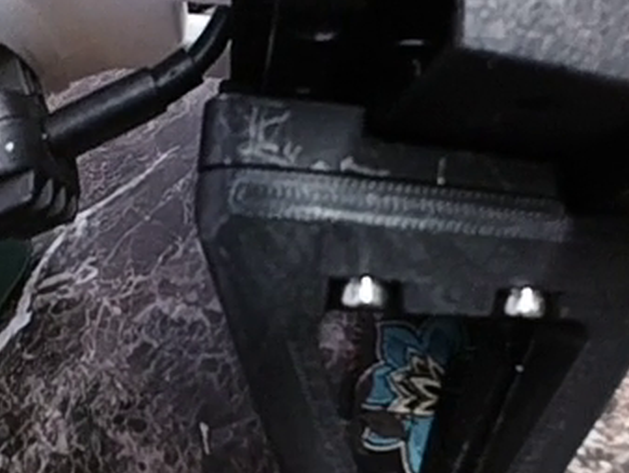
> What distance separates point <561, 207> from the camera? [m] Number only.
0.075
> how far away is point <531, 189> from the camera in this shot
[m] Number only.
0.075
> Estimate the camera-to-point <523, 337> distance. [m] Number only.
0.091
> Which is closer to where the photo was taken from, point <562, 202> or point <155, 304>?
point <562, 202>
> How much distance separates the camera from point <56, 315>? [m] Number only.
0.180
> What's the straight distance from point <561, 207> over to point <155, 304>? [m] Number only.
0.129
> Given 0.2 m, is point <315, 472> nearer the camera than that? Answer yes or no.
yes
